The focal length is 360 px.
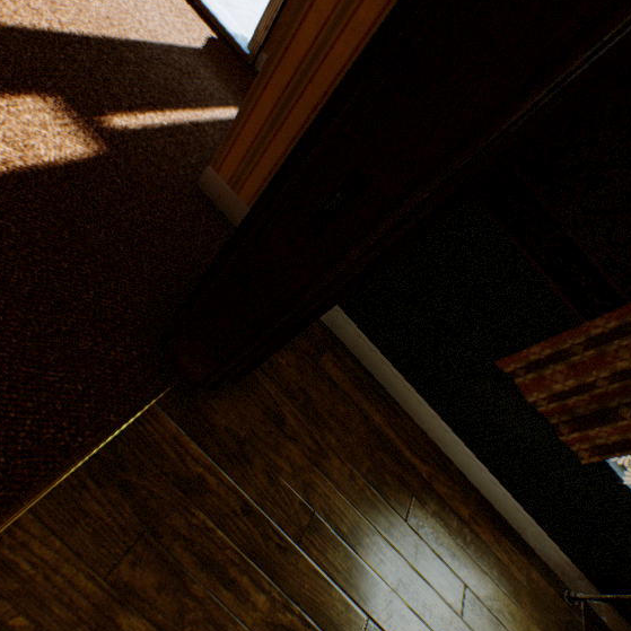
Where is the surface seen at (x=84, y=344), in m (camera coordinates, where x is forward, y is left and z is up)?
(1.40, 0.87, -0.11)

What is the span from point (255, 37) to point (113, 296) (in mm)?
2958

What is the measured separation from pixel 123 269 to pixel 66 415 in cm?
66

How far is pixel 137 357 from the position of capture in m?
1.49

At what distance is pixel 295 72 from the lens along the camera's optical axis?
1.60 meters

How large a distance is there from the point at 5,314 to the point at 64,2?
2.19 m

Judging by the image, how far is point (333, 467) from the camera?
5.85ft

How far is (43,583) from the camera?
105 cm

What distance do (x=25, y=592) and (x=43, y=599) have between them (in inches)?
2.0

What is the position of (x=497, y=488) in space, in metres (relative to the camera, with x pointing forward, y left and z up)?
(2.27, -1.15, -1.09)

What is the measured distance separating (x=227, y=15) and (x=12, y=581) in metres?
4.30

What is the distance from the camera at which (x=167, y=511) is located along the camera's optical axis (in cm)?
130

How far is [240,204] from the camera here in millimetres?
2095

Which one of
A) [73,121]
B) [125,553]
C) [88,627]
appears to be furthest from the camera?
[73,121]

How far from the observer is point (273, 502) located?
153 centimetres

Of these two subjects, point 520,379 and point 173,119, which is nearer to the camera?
point 520,379

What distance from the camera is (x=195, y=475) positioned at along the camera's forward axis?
55.4 inches

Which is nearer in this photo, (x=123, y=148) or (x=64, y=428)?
(x=64, y=428)

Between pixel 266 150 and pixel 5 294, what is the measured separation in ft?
4.16

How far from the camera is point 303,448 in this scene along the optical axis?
5.69ft

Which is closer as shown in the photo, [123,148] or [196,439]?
[196,439]

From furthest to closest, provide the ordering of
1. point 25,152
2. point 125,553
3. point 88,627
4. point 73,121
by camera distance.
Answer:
point 73,121
point 25,152
point 125,553
point 88,627

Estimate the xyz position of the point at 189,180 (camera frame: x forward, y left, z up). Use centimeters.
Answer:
(214, 74, 80)
